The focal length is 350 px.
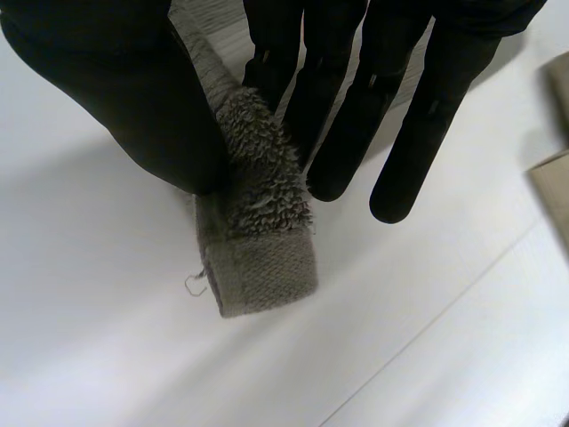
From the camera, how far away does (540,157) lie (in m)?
0.270

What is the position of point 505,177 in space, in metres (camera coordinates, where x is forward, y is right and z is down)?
(0.254, 0.164, -0.024)

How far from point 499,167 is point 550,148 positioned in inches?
2.48

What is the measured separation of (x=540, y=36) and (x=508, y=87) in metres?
0.066

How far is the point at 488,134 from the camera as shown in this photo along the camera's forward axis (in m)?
0.253

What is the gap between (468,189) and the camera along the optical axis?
0.787 feet

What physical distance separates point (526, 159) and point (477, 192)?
6.1cm

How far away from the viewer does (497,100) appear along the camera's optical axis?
0.853 ft

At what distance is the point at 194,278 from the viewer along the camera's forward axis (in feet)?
0.548

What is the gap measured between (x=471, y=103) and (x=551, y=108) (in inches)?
3.43

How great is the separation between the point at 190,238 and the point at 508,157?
9.31 inches

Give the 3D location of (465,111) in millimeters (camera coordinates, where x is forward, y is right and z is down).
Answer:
(247, 131, -70)

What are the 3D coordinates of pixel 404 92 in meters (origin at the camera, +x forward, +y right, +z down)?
(0.220, 0.077, -0.075)

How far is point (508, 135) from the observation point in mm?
260

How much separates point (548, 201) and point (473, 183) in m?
0.072

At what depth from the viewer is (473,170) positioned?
24.4 cm

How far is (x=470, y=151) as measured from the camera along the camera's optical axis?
245 mm

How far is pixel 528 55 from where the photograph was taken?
27.8 centimetres
